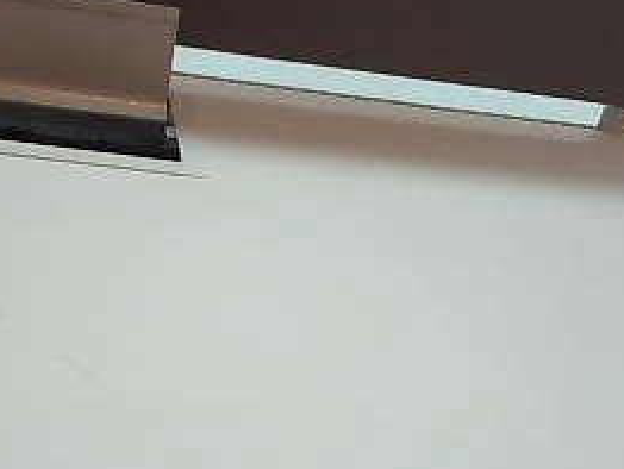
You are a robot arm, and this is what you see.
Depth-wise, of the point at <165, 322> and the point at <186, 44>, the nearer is the point at <165, 322>.
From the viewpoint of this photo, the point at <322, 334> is 45.0 centimetres away.
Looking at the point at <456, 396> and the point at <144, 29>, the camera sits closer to the point at <456, 396>.
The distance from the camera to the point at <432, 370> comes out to 44.3 centimetres.
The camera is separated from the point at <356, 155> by 63.8 centimetres.
